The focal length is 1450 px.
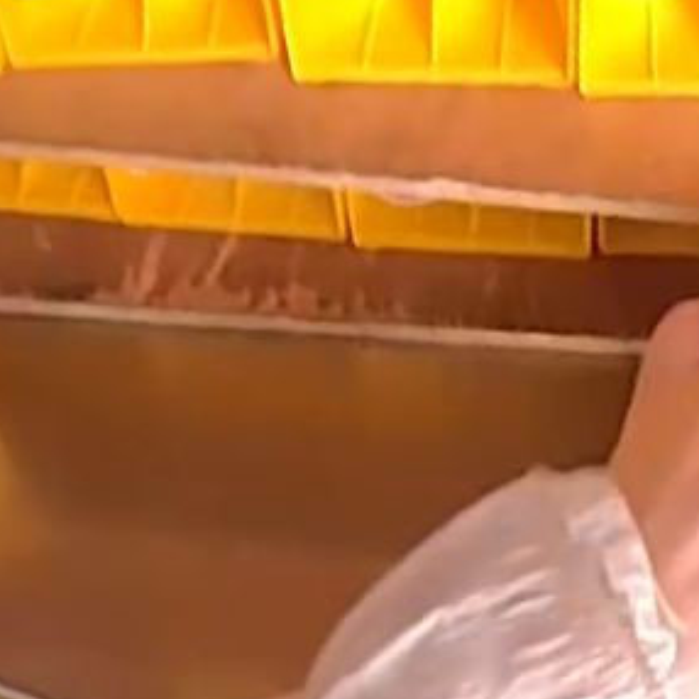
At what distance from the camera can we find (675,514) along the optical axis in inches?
11.32

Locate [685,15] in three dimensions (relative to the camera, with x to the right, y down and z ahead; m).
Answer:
(0.096, -0.096, 0.406)

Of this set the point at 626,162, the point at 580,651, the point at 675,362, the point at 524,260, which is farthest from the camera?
the point at 524,260

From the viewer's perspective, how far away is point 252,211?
51.1 centimetres

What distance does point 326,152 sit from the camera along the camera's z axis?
15.77 inches

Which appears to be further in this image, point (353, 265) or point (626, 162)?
point (353, 265)

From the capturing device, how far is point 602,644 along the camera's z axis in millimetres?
263

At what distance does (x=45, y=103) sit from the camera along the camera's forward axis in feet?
1.398

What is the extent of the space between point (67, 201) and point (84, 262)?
0.111ft

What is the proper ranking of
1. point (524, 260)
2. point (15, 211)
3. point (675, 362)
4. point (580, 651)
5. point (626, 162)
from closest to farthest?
point (580, 651)
point (675, 362)
point (626, 162)
point (524, 260)
point (15, 211)

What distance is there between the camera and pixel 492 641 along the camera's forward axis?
0.274 m

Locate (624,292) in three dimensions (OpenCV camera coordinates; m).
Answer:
(0.091, -0.019, 0.476)

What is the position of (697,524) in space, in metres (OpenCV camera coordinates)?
(0.068, 0.034, 0.284)

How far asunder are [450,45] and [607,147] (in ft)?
0.196

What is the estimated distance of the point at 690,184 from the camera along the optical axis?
0.374 m

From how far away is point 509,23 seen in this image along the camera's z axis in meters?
0.413

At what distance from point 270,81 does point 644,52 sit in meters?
0.108

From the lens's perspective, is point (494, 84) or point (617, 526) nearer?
point (617, 526)

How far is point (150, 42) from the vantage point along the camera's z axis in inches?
17.07

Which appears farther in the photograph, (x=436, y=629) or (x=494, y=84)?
(x=494, y=84)

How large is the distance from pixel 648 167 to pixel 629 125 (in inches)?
0.67

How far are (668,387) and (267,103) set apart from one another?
0.502 ft

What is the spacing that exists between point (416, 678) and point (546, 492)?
0.049m
